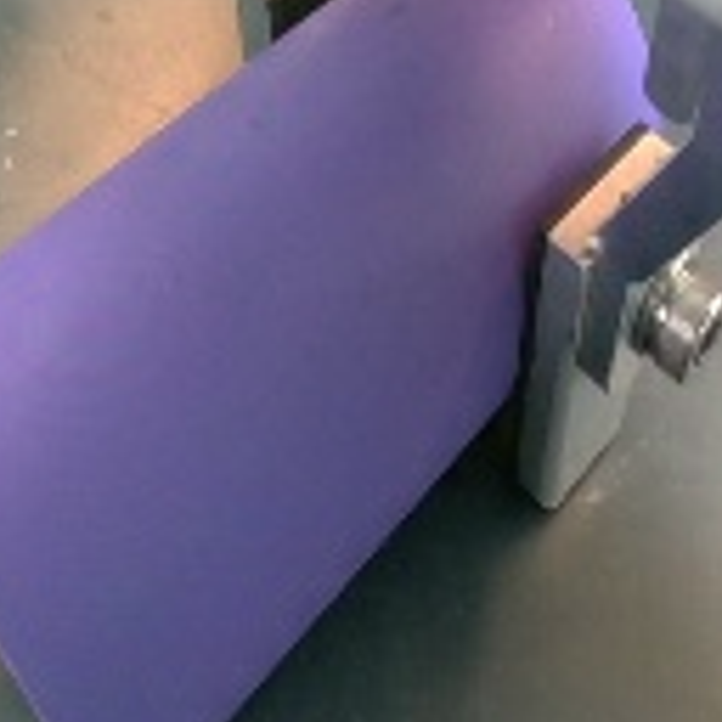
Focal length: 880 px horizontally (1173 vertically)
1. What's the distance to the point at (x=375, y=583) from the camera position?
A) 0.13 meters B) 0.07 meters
A
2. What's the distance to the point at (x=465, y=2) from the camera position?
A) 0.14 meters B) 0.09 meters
A
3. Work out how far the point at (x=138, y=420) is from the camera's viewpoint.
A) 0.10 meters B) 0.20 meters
A
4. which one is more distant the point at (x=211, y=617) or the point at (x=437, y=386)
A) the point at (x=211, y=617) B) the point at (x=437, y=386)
B
